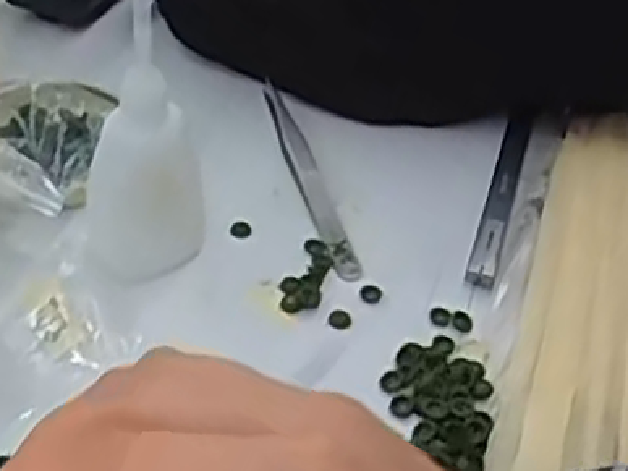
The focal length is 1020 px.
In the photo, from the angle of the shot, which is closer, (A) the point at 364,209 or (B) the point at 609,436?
(B) the point at 609,436

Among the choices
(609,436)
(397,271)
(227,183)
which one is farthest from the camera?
(227,183)

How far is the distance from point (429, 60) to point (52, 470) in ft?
0.990

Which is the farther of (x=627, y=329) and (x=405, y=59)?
(x=405, y=59)

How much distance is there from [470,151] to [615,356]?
0.126 m

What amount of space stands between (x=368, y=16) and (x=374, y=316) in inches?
5.61

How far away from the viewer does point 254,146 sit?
45.0 cm

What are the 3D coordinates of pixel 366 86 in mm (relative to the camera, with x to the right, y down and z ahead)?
(24, -68, 462)

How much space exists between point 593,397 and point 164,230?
0.536 feet

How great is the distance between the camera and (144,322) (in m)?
0.362

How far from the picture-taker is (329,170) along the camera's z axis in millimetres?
436

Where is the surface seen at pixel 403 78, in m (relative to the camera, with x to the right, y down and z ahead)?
(0.041, -0.071, 0.457)

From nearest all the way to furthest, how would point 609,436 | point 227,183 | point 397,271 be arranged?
point 609,436 → point 397,271 → point 227,183

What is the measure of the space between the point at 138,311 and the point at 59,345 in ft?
0.101

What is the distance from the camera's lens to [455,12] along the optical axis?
0.443 metres

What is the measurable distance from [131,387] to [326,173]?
0.759 feet

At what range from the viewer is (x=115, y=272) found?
37.6 centimetres

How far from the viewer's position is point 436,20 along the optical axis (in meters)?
0.442

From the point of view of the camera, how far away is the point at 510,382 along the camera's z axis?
1.157 feet

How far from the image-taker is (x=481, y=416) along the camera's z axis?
33.9 centimetres

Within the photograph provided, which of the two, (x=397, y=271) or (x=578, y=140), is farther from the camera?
(x=578, y=140)

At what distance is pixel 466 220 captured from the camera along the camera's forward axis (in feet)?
1.350

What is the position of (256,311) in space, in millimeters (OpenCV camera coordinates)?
(-21, 28, 376)
